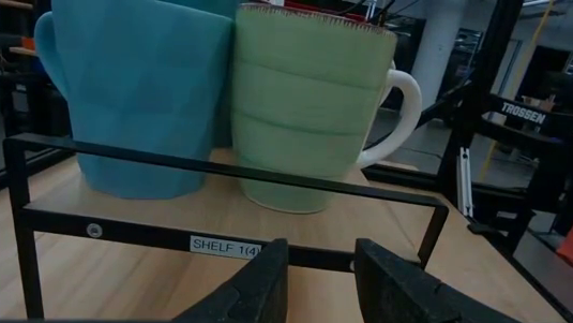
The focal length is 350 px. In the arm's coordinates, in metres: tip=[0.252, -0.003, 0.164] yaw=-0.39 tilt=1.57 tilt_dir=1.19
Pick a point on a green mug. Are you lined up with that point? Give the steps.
Green mug: at (312, 58)
Going straight down, the gripper lands: below the picture
Gap right in the picture ≈ -0.014 m
Gap up in the picture ≈ 0.075 m
Picture right, in the arm's axes = (cos(yaw), sin(yaw)) = (cos(-0.39), sin(-0.39)) = (0.925, -0.380)
Picture up, in the arm's axes = (-sin(yaw), cos(yaw)) = (0.380, 0.925)
Move = gap right · picture right + gap up · picture up = -0.014 · (0.925, -0.380) + 0.075 · (0.380, 0.925) = (0.016, 0.075) m
New position = tip + move = (0.252, -0.003) + (0.016, 0.075) = (0.268, 0.072) m
Length of the move = √(0.016² + 0.075²) = 0.077 m
Lined up (within 0.02 m)? 0.077 ≥ 0.02, so no
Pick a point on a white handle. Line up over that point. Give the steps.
White handle: at (401, 81)
Going straight down, the gripper lands: below the picture
Gap right in the picture ≈ 0.044 m
Gap up in the picture ≈ 0.128 m
Picture right, in the arm's axes = (cos(yaw), sin(yaw)) = (cos(-0.39), sin(-0.39)) = (0.925, -0.380)
Picture up, in the arm's axes = (-sin(yaw), cos(yaw)) = (0.380, 0.925)
Move = gap right · picture right + gap up · picture up = 0.044 · (0.925, -0.380) + 0.128 · (0.380, 0.925) = (0.089, 0.102) m
New position = tip + move = (0.252, -0.003) + (0.089, 0.102) = (0.341, 0.099) m
Length of the move = √(0.089² + 0.102²) = 0.135 m
Lined up before the move (within 0.02 m)? 0.135 ≥ 0.02, so no
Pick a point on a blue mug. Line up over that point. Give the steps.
Blue mug: at (134, 53)
Going straight down, the gripper lands: below the picture
Gap right in the picture ≈ -0.094 m
Gap up in the picture ≈ 0.070 m
Picture right, in the arm's axes = (cos(yaw), sin(yaw)) = (cos(-0.39), sin(-0.39)) = (0.925, -0.380)
Picture up, in the arm's axes = (-sin(yaw), cos(yaw)) = (0.380, 0.925)
Move = gap right · picture right + gap up · picture up = -0.094 · (0.925, -0.380) + 0.070 · (0.380, 0.925) = (-0.060, 0.100) m
New position = tip + move = (0.252, -0.003) + (-0.060, 0.100) = (0.192, 0.097) m
Length of the move = √((-0.060)² + 0.100²) = 0.117 m
Lined up before the move (within 0.02 m)? 0.117 ≥ 0.02, so no
